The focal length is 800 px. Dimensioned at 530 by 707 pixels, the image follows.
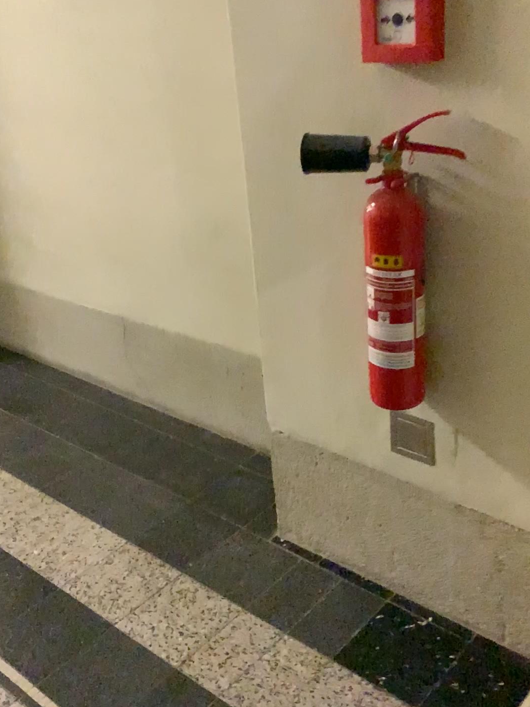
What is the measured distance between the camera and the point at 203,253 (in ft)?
7.26

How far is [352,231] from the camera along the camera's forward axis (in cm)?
148

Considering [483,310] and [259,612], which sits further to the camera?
[259,612]

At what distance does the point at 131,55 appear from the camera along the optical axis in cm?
210

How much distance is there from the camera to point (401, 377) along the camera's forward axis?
1.45m

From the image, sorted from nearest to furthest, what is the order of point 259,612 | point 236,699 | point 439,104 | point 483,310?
point 439,104 → point 483,310 → point 236,699 → point 259,612

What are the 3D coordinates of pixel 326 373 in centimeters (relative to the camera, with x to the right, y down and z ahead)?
(13, 4, 167)

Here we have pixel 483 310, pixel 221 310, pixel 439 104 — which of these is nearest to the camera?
pixel 439 104

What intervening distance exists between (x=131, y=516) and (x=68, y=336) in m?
0.97

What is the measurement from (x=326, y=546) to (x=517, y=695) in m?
0.55

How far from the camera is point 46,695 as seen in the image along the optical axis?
1.61 metres

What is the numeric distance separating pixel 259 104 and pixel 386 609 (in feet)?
3.57

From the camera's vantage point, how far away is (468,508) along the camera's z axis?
5.05 feet

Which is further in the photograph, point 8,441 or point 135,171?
point 8,441

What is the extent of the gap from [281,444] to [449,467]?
1.50 ft

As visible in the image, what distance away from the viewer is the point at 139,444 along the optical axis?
96.3 inches

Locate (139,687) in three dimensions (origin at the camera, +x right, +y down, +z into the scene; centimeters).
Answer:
(-25, 66, 160)

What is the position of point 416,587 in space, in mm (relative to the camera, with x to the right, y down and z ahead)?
(328, 505, 1732)

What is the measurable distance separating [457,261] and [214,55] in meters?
0.92

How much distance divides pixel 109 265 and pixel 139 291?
15 cm

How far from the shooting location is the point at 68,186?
2.53 metres

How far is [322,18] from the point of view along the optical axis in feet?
4.42

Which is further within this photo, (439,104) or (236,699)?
(236,699)
